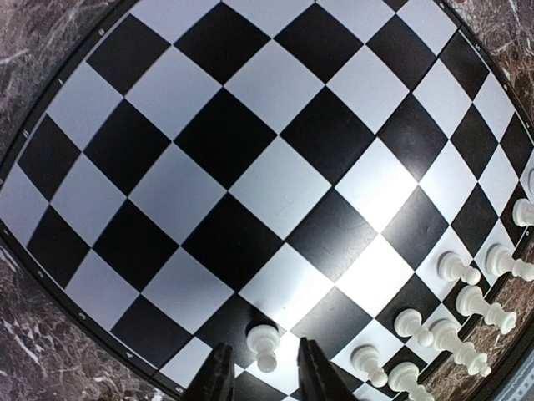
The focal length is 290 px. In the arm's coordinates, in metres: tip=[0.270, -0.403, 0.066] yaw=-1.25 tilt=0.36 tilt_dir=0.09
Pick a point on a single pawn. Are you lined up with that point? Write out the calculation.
Single pawn: pixel (264, 342)
Where the gripper would land: (259, 313)
Offset right in the picture ≈ 0.002 m
Offset up in the picture ≈ -0.012 m
Picture right, in the arm's axes = (cos(yaw), sin(yaw)) = (cos(-1.25), sin(-1.25)) = (0.315, -0.949)
Picture up, in the arm's axes = (-sin(yaw), cos(yaw)) = (0.949, 0.315)
Move = offset right · picture right + offset up · picture up = 0.002 · (0.315, -0.949) + (-0.012) · (0.949, 0.315) = (-0.011, -0.006) m
Target = tip + move = (0.270, -0.403) + (-0.011, -0.006) = (0.259, -0.409) m
Length of the move = √((-0.011)² + (-0.006)²) = 0.013 m
Lined up (within 0.02 m)? 0.013 < 0.02, so yes
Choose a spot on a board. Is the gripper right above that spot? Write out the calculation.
Board: pixel (251, 167)
Where the gripper would land: (259, 313)
Offset right in the picture ≈ -0.002 m
Offset up in the picture ≈ 0.066 m
Picture right, in the arm's axes = (cos(yaw), sin(yaw)) = (cos(-1.25), sin(-1.25)) = (0.315, -0.949)
Picture up, in the arm's axes = (-sin(yaw), cos(yaw)) = (0.949, 0.315)
Move = offset right · picture right + offset up · picture up = -0.002 · (0.315, -0.949) + 0.066 · (0.949, 0.315) = (0.062, 0.023) m
Target = tip + move = (0.270, -0.403) + (0.062, 0.023) = (0.332, -0.380) m
Length of the move = √(0.062² + 0.023²) = 0.066 m
Lined up (within 0.02 m)? 0.066 ≥ 0.02, so no
